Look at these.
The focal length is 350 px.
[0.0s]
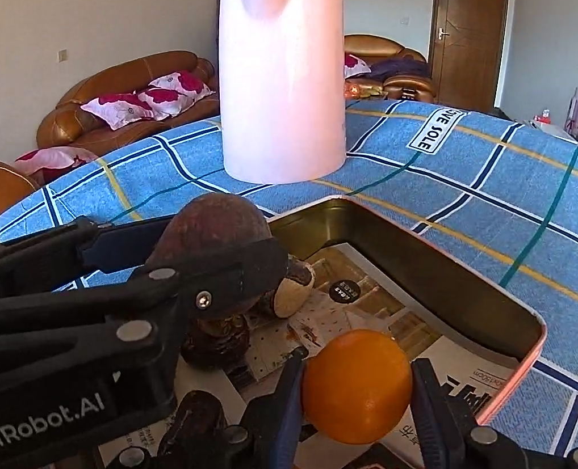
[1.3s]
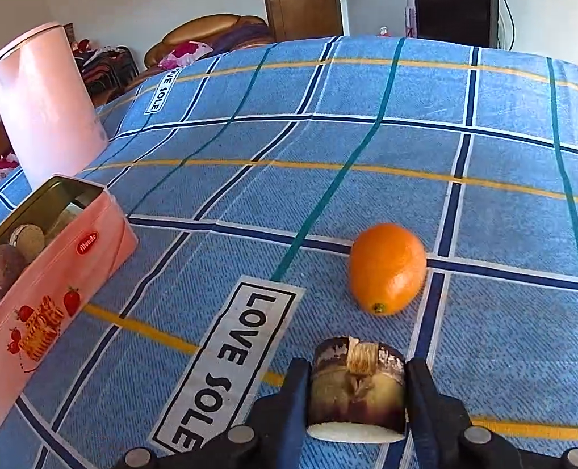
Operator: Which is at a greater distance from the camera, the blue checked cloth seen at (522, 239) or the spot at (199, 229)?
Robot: the spot at (199, 229)
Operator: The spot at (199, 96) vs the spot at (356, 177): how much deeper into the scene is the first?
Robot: about 17 cm
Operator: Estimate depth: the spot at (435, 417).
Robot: about 7 cm
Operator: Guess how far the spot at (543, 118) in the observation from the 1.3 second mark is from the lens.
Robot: about 23 cm
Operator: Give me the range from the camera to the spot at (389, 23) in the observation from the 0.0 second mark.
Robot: about 339 cm
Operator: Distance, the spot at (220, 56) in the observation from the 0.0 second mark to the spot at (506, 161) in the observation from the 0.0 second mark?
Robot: about 31 cm
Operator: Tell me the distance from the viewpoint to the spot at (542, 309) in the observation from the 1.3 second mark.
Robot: about 12 cm
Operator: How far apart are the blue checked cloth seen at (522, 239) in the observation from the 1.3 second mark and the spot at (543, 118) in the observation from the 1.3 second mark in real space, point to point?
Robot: about 16 cm
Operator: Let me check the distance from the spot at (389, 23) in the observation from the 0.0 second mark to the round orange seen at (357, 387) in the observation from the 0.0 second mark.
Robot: about 427 cm
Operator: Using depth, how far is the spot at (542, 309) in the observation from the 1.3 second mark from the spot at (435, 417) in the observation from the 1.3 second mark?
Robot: about 9 cm
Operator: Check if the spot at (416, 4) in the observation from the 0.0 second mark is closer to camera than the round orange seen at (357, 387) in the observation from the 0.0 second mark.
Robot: no
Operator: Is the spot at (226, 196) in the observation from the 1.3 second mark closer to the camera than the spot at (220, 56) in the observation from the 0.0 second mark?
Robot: yes
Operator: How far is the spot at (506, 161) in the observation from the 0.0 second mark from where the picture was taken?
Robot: about 30 cm
